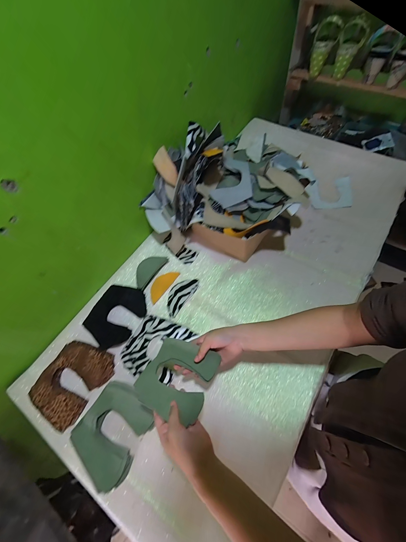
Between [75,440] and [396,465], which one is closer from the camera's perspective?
[396,465]

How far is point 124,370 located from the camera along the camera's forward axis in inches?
21.04

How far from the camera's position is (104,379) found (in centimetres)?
52.9

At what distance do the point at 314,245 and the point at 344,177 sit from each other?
0.284 meters

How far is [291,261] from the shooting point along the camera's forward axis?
611mm

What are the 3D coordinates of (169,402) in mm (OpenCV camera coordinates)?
(-60, 237, 401)

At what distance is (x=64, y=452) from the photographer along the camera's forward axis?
0.466 meters

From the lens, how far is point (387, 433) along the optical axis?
211 millimetres

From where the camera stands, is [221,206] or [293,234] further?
[293,234]

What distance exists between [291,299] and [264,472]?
1.198ft

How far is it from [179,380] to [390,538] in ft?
1.279

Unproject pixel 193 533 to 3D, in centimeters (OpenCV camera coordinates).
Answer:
(-1.7, 47.7, 40.3)

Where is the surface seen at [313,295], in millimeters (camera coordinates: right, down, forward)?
(286, 63, 568)

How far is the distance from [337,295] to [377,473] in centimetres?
41.2

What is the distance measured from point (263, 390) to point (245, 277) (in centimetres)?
27.4

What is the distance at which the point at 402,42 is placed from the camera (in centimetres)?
63.8

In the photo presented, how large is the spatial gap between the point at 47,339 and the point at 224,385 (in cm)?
47.7

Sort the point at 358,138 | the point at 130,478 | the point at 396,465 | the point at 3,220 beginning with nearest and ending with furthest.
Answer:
the point at 396,465, the point at 3,220, the point at 130,478, the point at 358,138

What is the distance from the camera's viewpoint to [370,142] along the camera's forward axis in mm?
818

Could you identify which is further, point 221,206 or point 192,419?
point 221,206

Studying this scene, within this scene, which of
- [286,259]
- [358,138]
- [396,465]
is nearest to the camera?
[396,465]

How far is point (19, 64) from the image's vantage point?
0.318m

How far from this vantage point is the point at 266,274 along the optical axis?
0.602m
